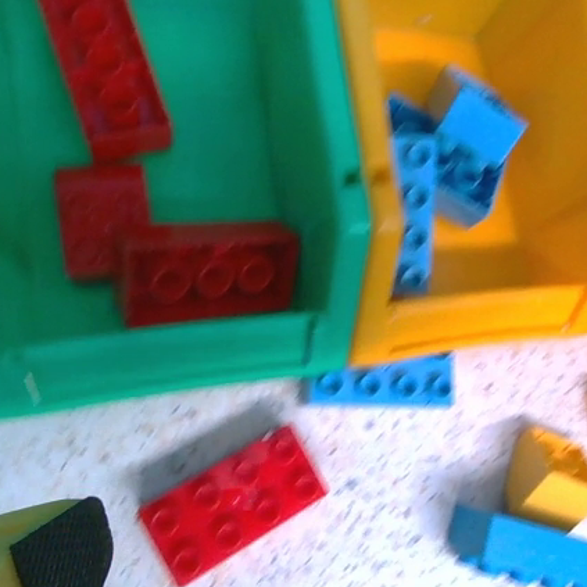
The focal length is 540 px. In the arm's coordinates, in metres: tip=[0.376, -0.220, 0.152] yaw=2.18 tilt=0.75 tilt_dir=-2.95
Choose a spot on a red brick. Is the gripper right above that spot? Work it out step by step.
Red brick: pixel (232, 503)
Going straight down, the gripper lands at: (258, 484)
Offset right in the picture: about -0.010 m
Offset up in the picture: about -0.007 m
Picture right, in the arm's axes = (cos(yaw), sin(yaw)) = (cos(2.18), sin(2.18)) = (-0.572, 0.820)
Picture up, in the arm's axes = (-sin(yaw), cos(yaw)) = (-0.820, -0.572)
Move = offset right * picture right + offset up * picture up = -0.010 * (-0.572, 0.820) + (-0.007) * (-0.820, -0.572) = (0.011, -0.004) m
Target = tip + move = (0.376, -0.220) + (0.011, -0.004) = (0.387, -0.224) m
Length of the move = sqrt(0.011^2 + (-0.004)^2) = 0.012 m
Lined up (within 0.02 m)? 0.012 < 0.02, so yes
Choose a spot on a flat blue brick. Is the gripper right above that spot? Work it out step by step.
Flat blue brick: pixel (382, 379)
Going straight down, the gripper lands at: (258, 484)
Offset right in the picture: about 0.047 m
Offset up in the picture: about 0.040 m
Picture right, in the arm's axes = (cos(yaw), sin(yaw)) = (cos(2.18), sin(2.18)) = (-0.572, 0.820)
Picture up, in the arm's axes = (-sin(yaw), cos(yaw)) = (-0.820, -0.572)
Move = offset right * picture right + offset up * picture up = 0.047 * (-0.572, 0.820) + 0.040 * (-0.820, -0.572) = (-0.060, 0.016) m
Target = tip + move = (0.376, -0.220) + (-0.060, 0.016) = (0.316, -0.204) m
Length of the move = sqrt((-0.060)^2 + 0.016^2) = 0.062 m
Lined up (within 0.02 m)? 0.062 >= 0.02, so no
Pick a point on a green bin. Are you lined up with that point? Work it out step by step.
Green bin: pixel (164, 364)
Going straight down, the gripper lands at: (258, 484)
Offset right in the picture: about -0.037 m
Offset up in the picture: about 0.040 m
Picture right, in the arm's axes = (cos(yaw), sin(yaw)) = (cos(2.18), sin(2.18)) = (-0.572, 0.820)
Picture up, in the arm's axes = (-sin(yaw), cos(yaw)) = (-0.820, -0.572)
Move = offset right * picture right + offset up * picture up = -0.037 * (-0.572, 0.820) + 0.040 * (-0.820, -0.572) = (-0.012, -0.053) m
Target = tip + move = (0.376, -0.220) + (-0.012, -0.053) = (0.364, -0.273) m
Length of the move = sqrt((-0.012)^2 + (-0.053)^2) = 0.054 m
Lined up (within 0.02 m)? 0.054 >= 0.02, so no
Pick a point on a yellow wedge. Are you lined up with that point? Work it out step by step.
Yellow wedge: pixel (548, 476)
Going straight down, the gripper lands at: (258, 484)
Offset right in the picture: about 0.121 m
Offset up in the picture: about 0.001 m
Picture right, in the arm's axes = (cos(yaw), sin(yaw)) = (cos(2.18), sin(2.18)) = (-0.572, 0.820)
Picture up, in the arm's axes = (-sin(yaw), cos(yaw)) = (-0.820, -0.572)
Move = offset right * picture right + offset up * picture up = 0.121 * (-0.572, 0.820) + 0.001 * (-0.820, -0.572) = (-0.070, 0.099) m
Target = tip + move = (0.376, -0.220) + (-0.070, 0.099) = (0.306, -0.121) m
Length of the move = sqrt((-0.070)^2 + 0.099^2) = 0.121 m
Lined up (within 0.02 m)? 0.121 >= 0.02, so no
